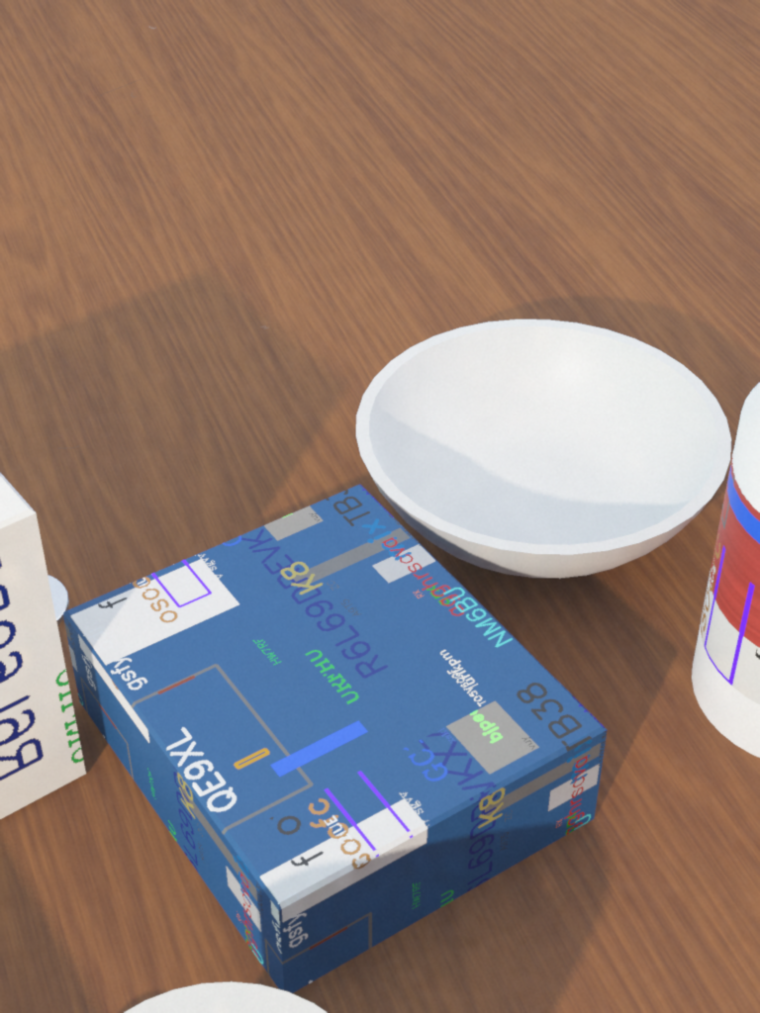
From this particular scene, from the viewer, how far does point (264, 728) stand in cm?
30.0

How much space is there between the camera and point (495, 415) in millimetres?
405

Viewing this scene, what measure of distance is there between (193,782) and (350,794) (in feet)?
0.10

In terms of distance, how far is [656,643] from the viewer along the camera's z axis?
1.169 feet

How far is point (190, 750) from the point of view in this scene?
11.65 inches

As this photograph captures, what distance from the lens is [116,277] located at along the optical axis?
467 millimetres

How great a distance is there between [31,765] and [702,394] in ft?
0.59

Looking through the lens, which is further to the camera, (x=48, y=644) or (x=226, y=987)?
(x=48, y=644)

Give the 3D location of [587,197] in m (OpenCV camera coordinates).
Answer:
(0.066, -0.098, 0.501)

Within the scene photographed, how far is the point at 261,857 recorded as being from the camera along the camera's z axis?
0.28m

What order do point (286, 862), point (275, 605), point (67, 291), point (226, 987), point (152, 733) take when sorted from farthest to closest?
point (67, 291) → point (275, 605) → point (152, 733) → point (286, 862) → point (226, 987)

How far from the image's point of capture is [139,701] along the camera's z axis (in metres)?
0.30

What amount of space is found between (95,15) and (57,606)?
31.9cm

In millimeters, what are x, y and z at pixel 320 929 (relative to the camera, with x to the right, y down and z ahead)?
(-11, 75, 282)

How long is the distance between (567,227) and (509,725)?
229 mm

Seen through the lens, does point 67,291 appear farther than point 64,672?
Yes

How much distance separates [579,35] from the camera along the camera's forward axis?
588 mm
